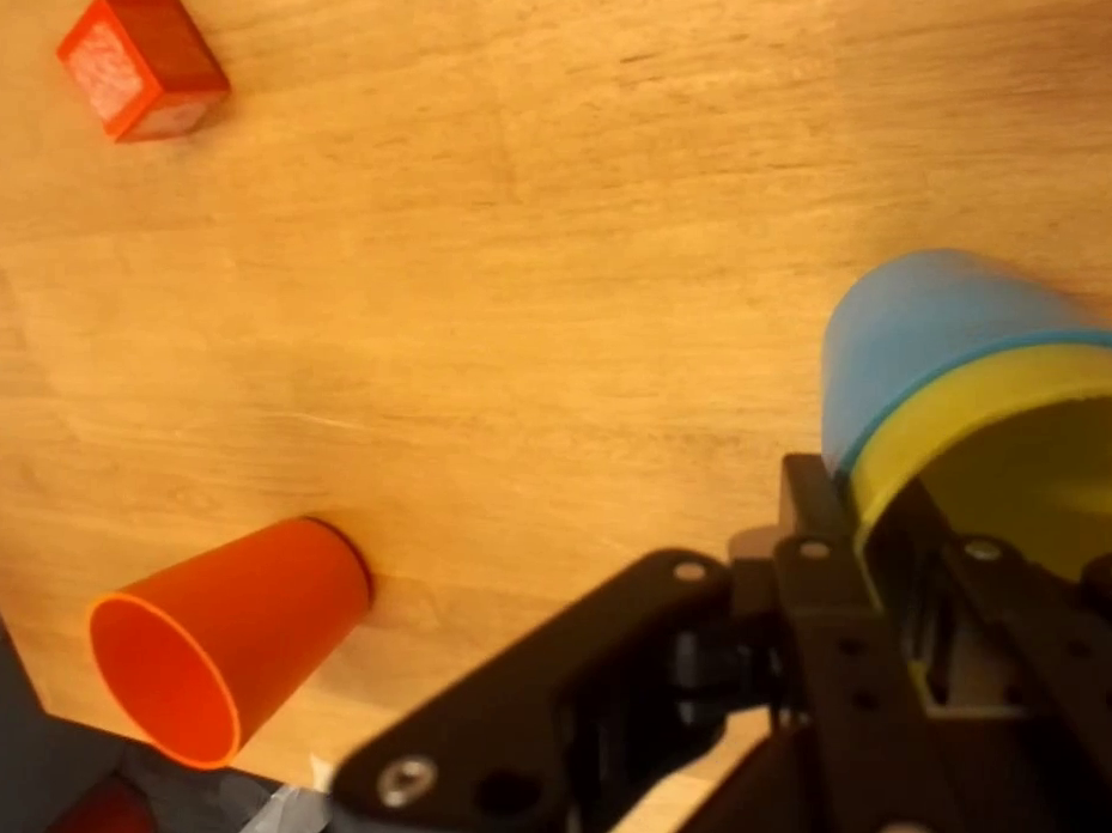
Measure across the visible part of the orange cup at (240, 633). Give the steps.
Physical span: about 6.6 cm
Opposite edges: (173, 566), (296, 689)
Apparent span = sqrt((296 - 173)^2 + (689 - 566)^2) = 174 px
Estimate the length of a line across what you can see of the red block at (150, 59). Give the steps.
Physical span: about 4.4 cm
Opposite edges: (88, 99), (197, 30)
Apparent span = sqrt((197 - 88)^2 + (99 - 30)^2) = 129 px
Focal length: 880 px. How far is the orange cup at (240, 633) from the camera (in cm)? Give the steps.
Depth = focal length * physical span / apparent span = 880 * 6.6 / 174 = 33.4 cm
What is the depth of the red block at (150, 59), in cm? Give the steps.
Depth = focal length * physical span / apparent span = 880 * 4.4 / 129 = 30.0 cm
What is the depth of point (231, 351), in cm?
36.8
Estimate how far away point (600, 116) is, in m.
0.263
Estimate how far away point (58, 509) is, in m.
0.471
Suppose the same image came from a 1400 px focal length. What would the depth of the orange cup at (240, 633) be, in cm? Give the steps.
Depth = focal length * physical span / apparent span = 1400 * 6.6 / 174 = 53.1 cm
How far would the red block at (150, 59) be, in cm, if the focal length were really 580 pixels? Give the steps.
Depth = focal length * physical span / apparent span = 580 * 4.4 / 129 = 19.8 cm
